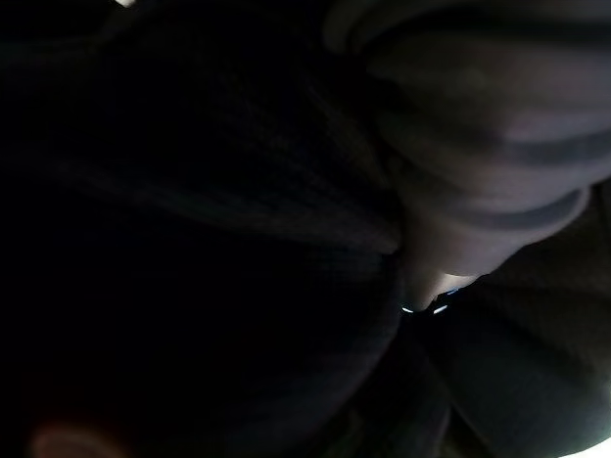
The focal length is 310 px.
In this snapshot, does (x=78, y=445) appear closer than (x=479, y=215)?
Yes

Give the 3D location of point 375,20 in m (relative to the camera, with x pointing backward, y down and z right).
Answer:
(-0.056, -0.036, 0.012)

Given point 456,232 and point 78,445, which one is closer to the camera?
point 78,445

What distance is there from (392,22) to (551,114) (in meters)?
0.030

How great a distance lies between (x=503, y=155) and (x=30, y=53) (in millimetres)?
94

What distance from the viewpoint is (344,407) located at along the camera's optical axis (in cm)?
6.0

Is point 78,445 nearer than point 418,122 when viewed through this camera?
Yes

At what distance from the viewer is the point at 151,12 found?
0.064 m

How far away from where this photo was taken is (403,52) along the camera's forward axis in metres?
0.054

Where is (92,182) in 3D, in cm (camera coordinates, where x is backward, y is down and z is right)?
(-5.1, -0.7, -3.5)

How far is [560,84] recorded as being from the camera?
46 mm

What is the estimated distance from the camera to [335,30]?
61mm

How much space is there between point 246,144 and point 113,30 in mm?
36

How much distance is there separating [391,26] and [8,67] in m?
0.071

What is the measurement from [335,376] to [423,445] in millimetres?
29

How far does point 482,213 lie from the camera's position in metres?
0.061

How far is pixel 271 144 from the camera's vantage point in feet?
0.198

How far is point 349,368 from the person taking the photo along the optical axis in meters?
0.057

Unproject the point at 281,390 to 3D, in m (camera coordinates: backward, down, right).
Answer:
(-0.050, 0.027, -0.004)

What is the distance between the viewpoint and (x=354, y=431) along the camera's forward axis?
0.197 ft

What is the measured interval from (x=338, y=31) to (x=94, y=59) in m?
0.046
